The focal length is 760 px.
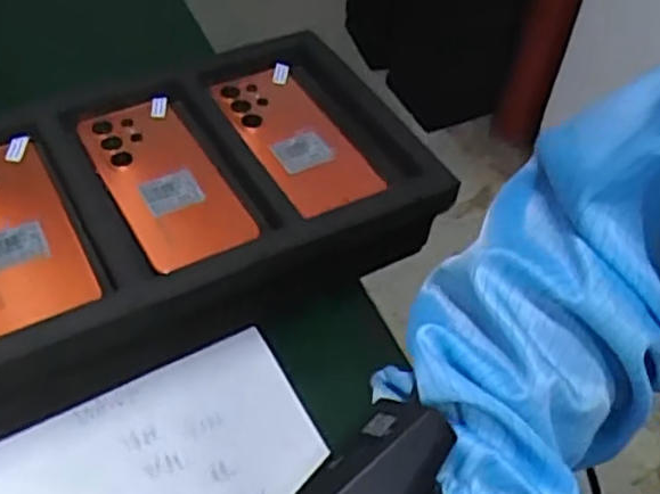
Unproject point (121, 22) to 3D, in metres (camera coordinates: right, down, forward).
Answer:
(-0.272, -0.294, 0.983)

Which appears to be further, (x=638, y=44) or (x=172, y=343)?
(x=638, y=44)

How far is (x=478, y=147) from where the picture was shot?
1778 millimetres

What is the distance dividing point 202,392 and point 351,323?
130 millimetres

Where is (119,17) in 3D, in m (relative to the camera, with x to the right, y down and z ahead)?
(-0.273, -0.298, 0.976)

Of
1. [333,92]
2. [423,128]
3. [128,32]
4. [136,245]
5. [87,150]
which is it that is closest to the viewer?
[136,245]

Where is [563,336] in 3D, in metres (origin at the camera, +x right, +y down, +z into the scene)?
(0.087, 0.033, 0.287)

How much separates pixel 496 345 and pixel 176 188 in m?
0.311

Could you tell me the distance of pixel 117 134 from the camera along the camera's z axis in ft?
1.857

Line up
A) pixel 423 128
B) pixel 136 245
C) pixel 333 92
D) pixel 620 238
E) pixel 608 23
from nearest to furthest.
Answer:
pixel 620 238 < pixel 136 245 < pixel 333 92 < pixel 608 23 < pixel 423 128

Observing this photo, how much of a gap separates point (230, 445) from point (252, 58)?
13.11 inches

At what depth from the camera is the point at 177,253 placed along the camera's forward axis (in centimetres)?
49.8

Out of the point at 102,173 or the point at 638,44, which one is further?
the point at 638,44

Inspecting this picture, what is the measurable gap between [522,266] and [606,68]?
1.372 m

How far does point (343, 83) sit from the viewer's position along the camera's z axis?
2.003 ft

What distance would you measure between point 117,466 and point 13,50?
0.793 metres

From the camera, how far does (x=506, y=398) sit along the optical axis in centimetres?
27.2

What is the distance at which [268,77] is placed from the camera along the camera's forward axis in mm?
617

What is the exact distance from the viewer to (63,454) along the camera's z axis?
0.478m

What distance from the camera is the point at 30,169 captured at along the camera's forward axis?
53.7cm

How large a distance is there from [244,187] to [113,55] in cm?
59.8

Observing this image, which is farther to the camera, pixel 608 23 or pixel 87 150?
pixel 608 23

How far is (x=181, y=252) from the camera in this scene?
1.634 ft
